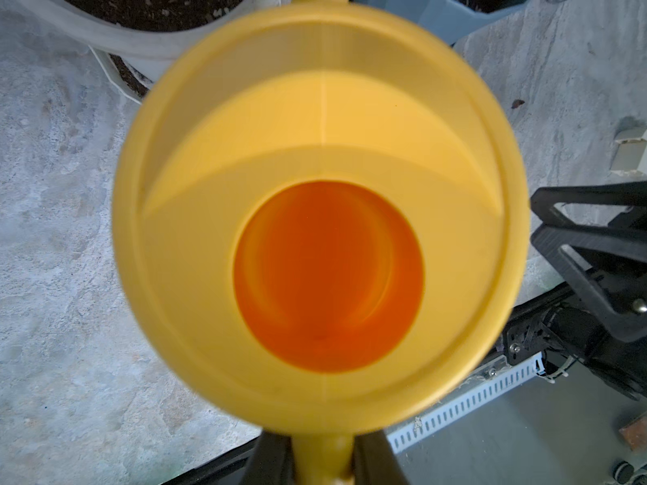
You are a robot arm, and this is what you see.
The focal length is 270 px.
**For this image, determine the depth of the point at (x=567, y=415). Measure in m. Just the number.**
0.513

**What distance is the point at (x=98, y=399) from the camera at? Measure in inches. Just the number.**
11.5

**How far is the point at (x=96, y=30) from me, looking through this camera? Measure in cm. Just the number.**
12.7

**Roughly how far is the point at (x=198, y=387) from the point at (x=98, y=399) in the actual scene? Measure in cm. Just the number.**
34.7

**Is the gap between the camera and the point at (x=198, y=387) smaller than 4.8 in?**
yes

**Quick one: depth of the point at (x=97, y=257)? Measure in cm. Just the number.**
26.7

